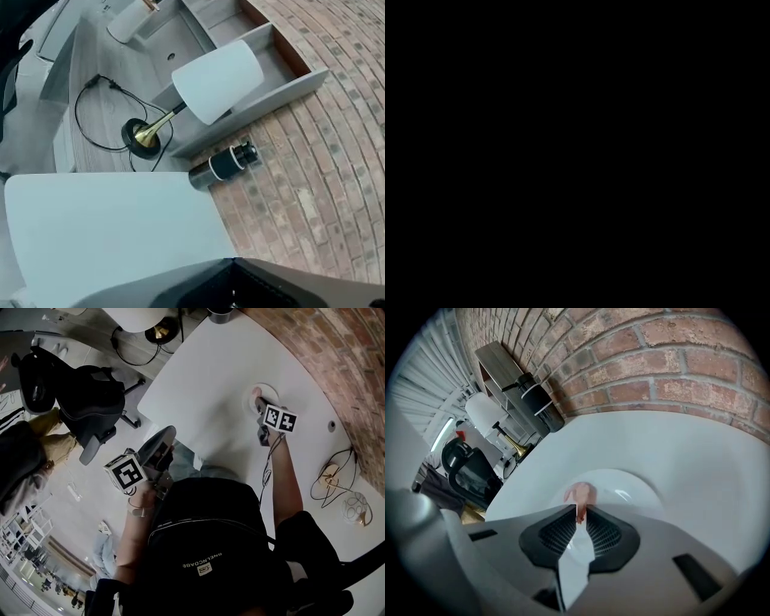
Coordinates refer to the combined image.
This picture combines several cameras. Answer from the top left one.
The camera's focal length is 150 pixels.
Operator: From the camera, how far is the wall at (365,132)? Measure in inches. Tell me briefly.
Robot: The depth of the wall at (365,132) is 13 inches.
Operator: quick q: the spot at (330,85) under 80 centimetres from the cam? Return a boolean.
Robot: True
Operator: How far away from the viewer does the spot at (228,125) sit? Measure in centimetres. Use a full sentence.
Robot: In this image, the depth of the spot at (228,125) is roughly 51 centimetres.
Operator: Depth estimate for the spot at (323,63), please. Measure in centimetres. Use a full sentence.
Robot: The estimated depth of the spot at (323,63) from the camera is 45 centimetres.
